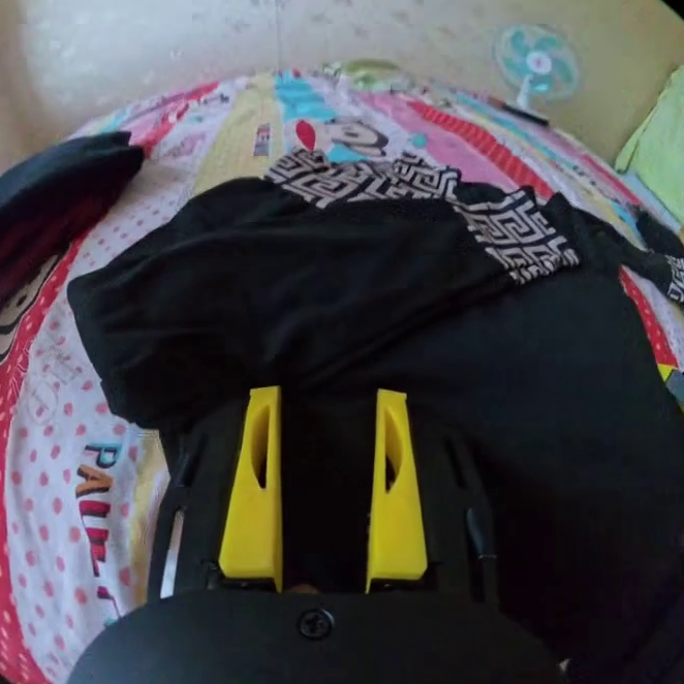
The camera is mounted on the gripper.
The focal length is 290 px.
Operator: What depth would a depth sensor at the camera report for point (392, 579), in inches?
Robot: Approx. 2 in.
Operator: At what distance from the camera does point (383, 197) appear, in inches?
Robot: Approx. 10 in.
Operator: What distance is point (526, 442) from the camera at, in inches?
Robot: Approx. 5 in.
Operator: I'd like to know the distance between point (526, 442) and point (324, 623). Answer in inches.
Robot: Approx. 6 in.
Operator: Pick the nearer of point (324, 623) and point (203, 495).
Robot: Point (324, 623).
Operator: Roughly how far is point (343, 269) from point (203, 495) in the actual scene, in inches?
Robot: Approx. 6 in.
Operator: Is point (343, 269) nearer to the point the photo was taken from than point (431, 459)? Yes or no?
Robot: No.
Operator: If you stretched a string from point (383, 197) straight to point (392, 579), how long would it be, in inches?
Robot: Approx. 11 in.
